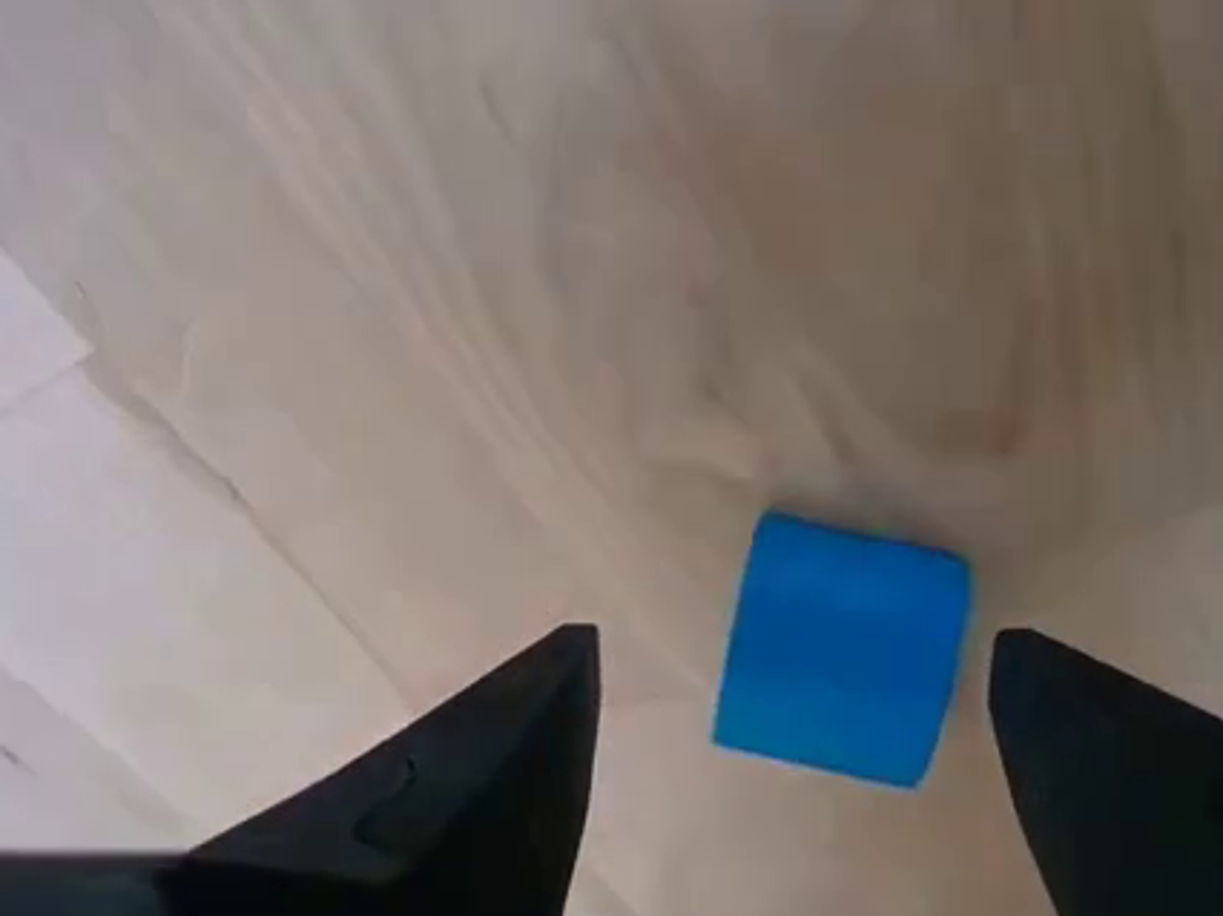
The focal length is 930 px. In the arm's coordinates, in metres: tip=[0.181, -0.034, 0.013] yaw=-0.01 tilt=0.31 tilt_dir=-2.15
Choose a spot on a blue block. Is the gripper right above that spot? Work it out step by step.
Blue block: pixel (842, 647)
Where the gripper would land: (806, 634)
Offset right in the picture ≈ 0.005 m
Offset up in the picture ≈ -0.001 m
Picture right, in the arm's axes = (cos(yaw), sin(yaw)) = (cos(-0.01), sin(-0.01)) = (1.000, -0.010)
Picture up, in the arm's axes = (-sin(yaw), cos(yaw)) = (0.010, 1.000)
Move = offset right × picture right + offset up × picture up = 0.005 × (1.000, -0.010) + (-0.001) × (0.010, 1.000) = (0.005, -0.001) m
New position = tip + move = (0.181, -0.034) + (0.005, -0.001) = (0.186, -0.035) m
Length of the move = √(0.005² + (-0.001)²) = 0.005 m
Lined up (within 0.02 m)? 0.005 < 0.02, so yes
